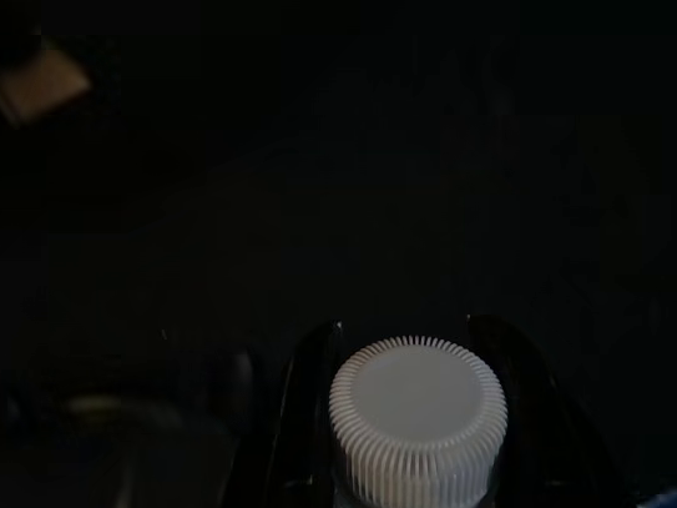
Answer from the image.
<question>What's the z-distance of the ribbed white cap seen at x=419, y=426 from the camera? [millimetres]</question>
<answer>72 millimetres</answer>
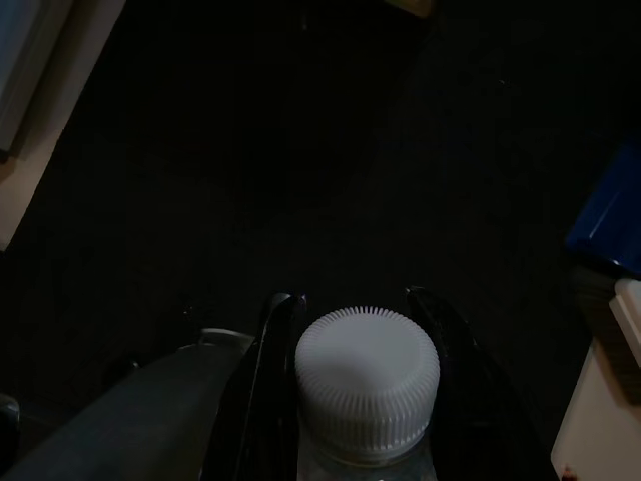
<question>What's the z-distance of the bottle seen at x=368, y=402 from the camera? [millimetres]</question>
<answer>64 millimetres</answer>
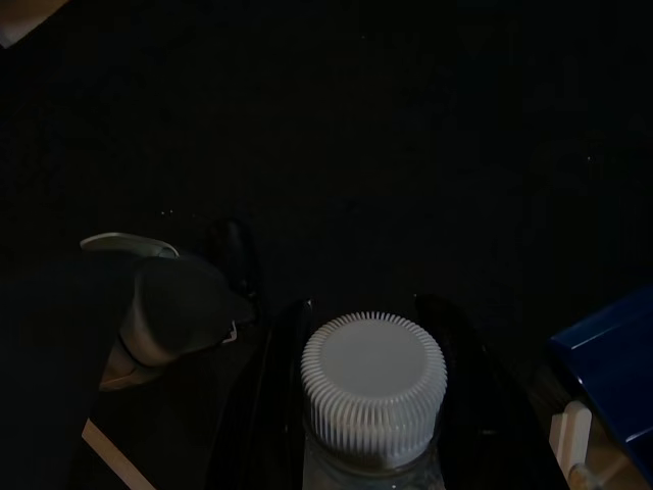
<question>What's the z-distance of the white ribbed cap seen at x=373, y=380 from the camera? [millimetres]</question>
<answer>69 millimetres</answer>
